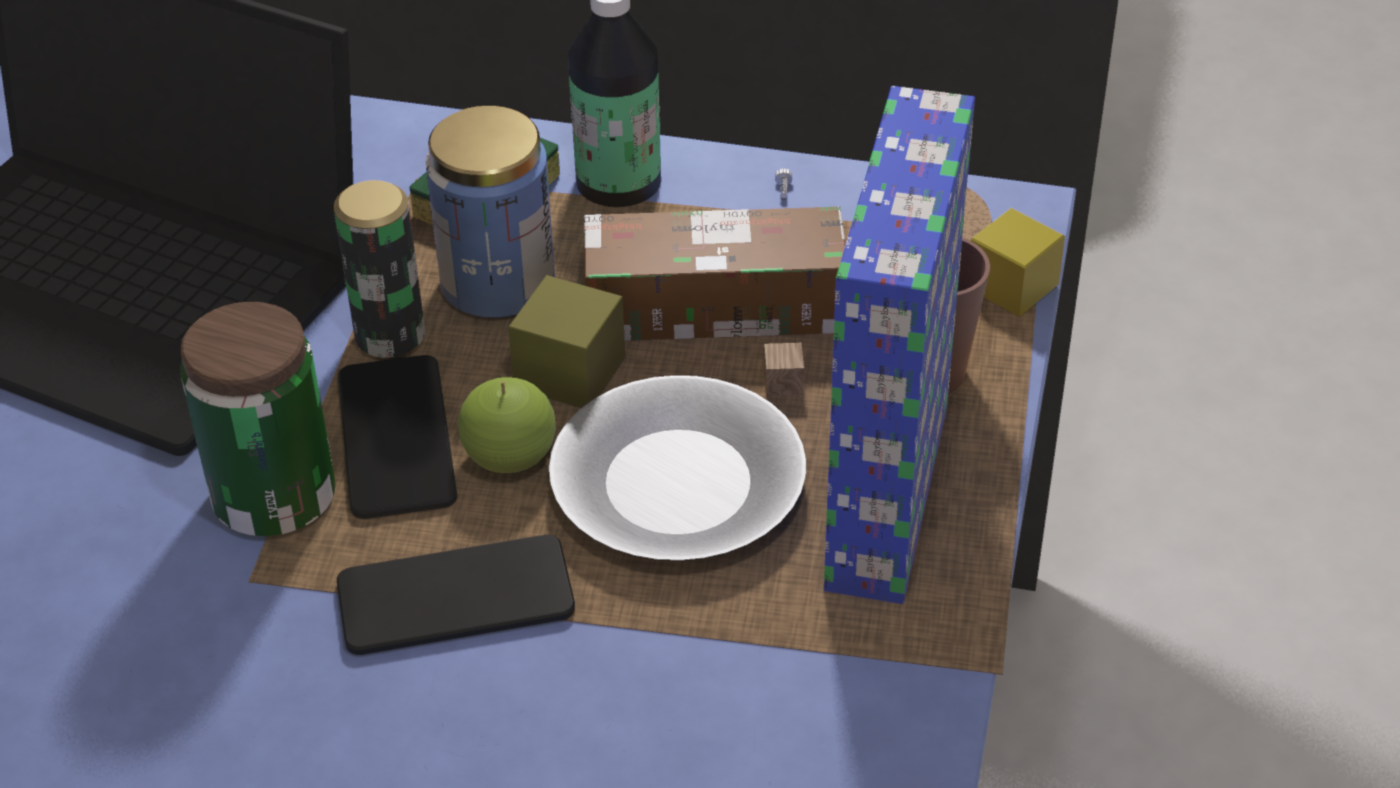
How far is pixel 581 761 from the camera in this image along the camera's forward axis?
1.403m

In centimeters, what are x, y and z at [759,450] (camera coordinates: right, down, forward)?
(4.2, 4.0, 158.4)

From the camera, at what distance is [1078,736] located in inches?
92.95

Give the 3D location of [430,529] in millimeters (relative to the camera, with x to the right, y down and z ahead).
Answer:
(-186, 94, 1546)

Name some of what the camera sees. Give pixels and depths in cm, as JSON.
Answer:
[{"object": "jar", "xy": [257, 418], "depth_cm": 145.8}, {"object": "bottle", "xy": [615, 107], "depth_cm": 172.8}]

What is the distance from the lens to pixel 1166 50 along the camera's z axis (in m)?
3.251

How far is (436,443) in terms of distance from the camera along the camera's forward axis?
1.594m

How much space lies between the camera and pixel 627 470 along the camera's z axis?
1.579 meters

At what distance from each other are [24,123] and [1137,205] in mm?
1640

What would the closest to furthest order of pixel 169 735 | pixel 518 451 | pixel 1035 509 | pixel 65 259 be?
pixel 169 735
pixel 518 451
pixel 65 259
pixel 1035 509

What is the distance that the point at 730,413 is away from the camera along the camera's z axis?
160.7 cm

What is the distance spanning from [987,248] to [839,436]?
338 mm

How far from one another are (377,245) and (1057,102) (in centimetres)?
74.0

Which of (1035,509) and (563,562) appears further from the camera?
(1035,509)

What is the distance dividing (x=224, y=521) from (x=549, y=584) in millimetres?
235

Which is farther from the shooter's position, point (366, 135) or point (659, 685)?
point (366, 135)

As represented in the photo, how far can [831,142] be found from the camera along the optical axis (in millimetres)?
2138

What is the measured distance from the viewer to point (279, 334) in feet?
4.826
